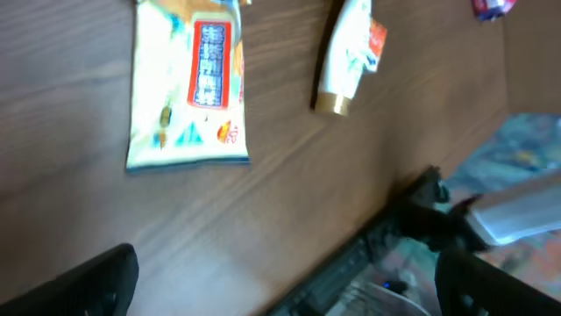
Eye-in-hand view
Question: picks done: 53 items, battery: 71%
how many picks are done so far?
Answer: 53 items

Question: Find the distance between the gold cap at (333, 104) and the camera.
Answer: About 39.1 centimetres

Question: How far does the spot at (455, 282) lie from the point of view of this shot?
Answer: About 7.9 centimetres

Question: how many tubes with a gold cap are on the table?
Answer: just one

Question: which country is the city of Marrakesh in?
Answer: Morocco

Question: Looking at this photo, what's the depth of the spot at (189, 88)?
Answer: About 29.1 centimetres

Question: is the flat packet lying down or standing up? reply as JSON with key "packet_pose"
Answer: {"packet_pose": "lying down"}

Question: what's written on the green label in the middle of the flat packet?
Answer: The label on that packet is red and blue, not green, and its writing is too blurry to read.

